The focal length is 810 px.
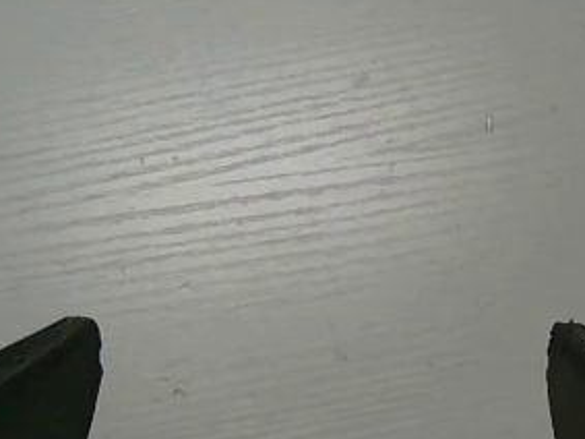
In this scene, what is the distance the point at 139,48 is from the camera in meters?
0.28

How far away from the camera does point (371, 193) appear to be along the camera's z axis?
0.28m

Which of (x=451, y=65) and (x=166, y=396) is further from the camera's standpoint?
(x=451, y=65)

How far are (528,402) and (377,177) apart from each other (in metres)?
0.09

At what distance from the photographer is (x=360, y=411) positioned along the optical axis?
26.7 centimetres

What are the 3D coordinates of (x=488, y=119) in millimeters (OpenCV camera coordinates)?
(71, -36, 290)

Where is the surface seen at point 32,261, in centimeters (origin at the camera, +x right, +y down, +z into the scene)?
(-8.4, 1.4, 26.8)

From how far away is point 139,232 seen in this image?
0.27 meters

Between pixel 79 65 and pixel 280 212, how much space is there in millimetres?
84

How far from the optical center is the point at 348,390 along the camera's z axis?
0.27 meters

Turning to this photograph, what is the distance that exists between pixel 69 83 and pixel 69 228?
4.9 centimetres

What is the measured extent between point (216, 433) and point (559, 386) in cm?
15.0

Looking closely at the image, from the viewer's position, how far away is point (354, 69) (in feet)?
0.95

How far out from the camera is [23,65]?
0.918 ft

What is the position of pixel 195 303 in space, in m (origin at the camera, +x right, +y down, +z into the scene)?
(-0.032, 0.028, 0.270)

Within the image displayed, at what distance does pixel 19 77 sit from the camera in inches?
10.97

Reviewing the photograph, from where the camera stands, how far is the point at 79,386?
14.3 centimetres

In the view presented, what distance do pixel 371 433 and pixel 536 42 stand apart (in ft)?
0.51

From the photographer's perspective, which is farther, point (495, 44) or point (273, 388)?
point (495, 44)

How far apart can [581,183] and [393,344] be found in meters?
0.09
